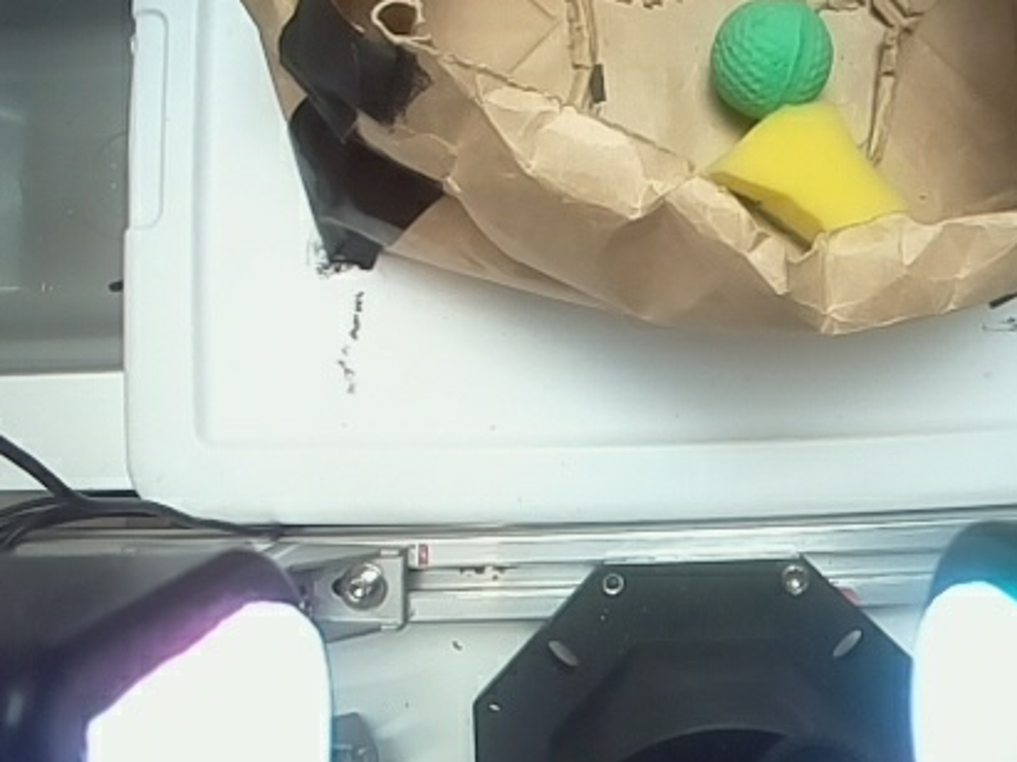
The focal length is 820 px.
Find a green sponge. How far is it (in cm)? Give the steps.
Pixel: (773, 53)
Endpoints: (710, 76), (829, 33)
Size in pixels = sqrt((829 - 710)**2 + (76 - 33)**2) = 127 px
Real size ~ 4.1 cm
Depth = focal length * real size / size in pixels = 820 * 4.1 / 127 = 26.5 cm
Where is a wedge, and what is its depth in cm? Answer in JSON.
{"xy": [810, 174], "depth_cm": 26.2}
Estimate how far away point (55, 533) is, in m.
0.292
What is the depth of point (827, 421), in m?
0.273
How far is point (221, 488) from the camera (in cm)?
27.7
